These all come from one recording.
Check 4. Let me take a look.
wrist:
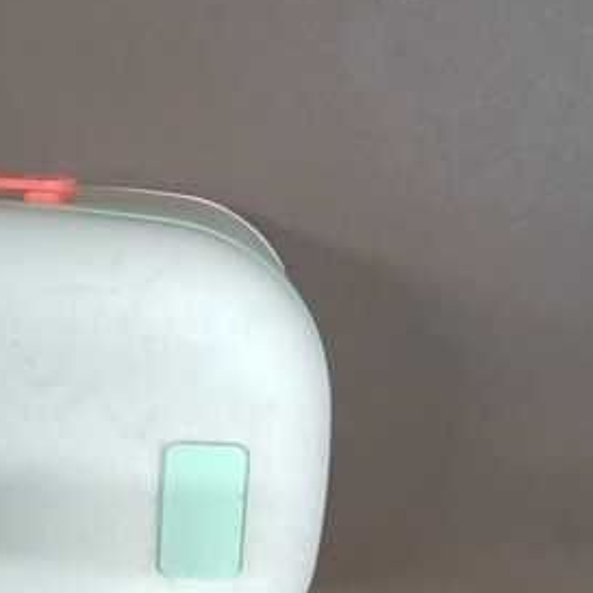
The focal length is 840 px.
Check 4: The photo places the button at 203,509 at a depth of 9.8 inches.
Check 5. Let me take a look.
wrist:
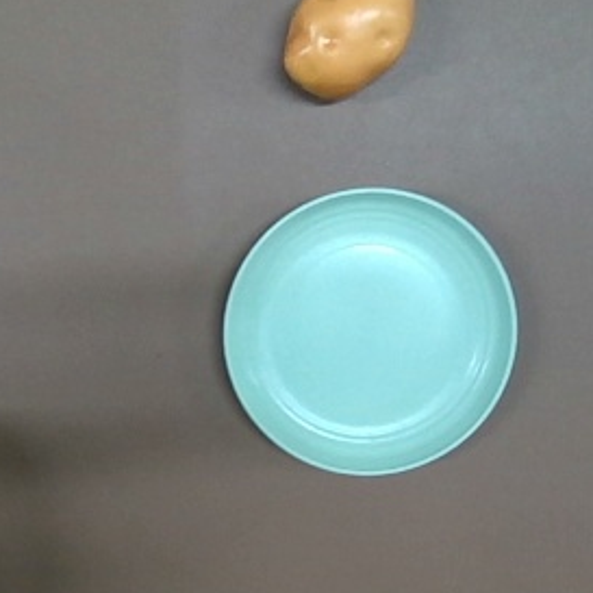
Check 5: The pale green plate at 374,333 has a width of 7.9 inches.
